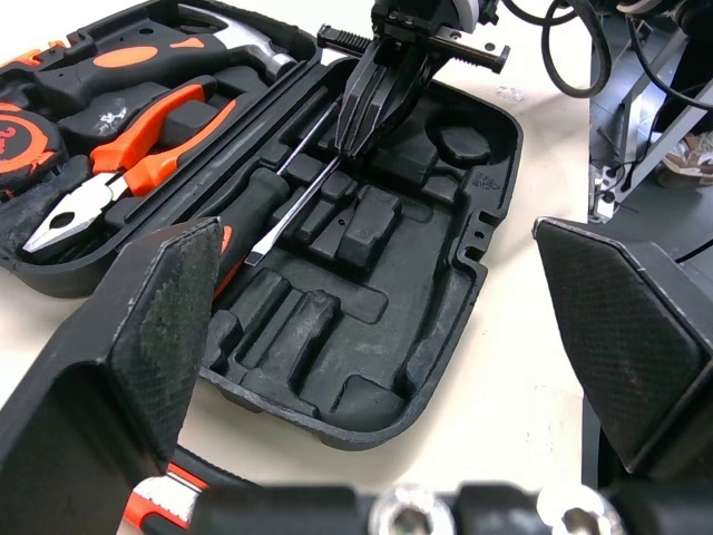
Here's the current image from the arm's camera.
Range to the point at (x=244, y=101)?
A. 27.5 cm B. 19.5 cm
A

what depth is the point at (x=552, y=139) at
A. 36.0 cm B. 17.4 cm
A

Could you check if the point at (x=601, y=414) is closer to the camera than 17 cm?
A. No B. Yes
B

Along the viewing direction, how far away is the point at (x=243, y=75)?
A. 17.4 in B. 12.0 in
B

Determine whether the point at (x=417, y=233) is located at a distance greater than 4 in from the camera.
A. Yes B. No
A

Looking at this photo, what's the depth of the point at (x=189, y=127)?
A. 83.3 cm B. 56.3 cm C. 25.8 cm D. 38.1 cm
C

